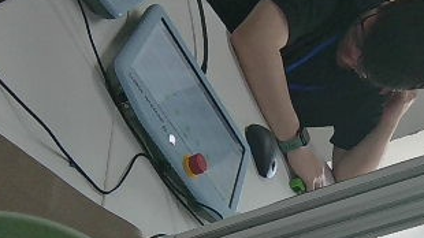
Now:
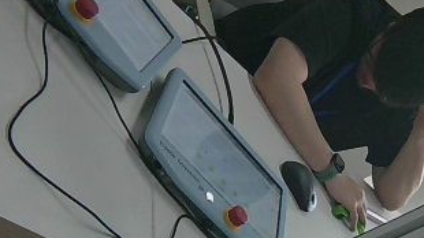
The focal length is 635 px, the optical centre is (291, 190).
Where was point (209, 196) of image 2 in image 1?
[172, 138]
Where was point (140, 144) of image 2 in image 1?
[107, 72]
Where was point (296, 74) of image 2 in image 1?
[275, 38]
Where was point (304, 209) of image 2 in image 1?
[263, 175]
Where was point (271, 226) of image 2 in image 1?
[229, 182]
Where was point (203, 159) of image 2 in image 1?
[169, 101]
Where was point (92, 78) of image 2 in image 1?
out of view
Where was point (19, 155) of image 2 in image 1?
out of view
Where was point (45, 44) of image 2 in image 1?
out of view
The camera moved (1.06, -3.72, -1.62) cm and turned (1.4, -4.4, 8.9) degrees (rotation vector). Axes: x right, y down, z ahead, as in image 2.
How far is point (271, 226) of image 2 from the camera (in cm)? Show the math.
In image 1: (229, 182)
Lens distortion: small
With the camera's turn undone = (229, 182) rotated by (-1.4, 4.4, -8.9) degrees = (278, 203)
Parallax in y = 203 − 226 = -23 px
Pixels from centre = 203 − 190 = 13 px
Depth = (focal length × move down − pixels from centre × move ahead) ÷ parallax = (635 × (-3.72) − 13 × (-1.62)) ÷ (-23) = (-2362.2 − (-21.06)) ÷ (-23) = -2341.14 ÷ (-23) = 101.8 cm
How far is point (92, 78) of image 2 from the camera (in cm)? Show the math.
In image 1: out of view, so can't triangulate
Depth by eye ≈ 84.2 cm
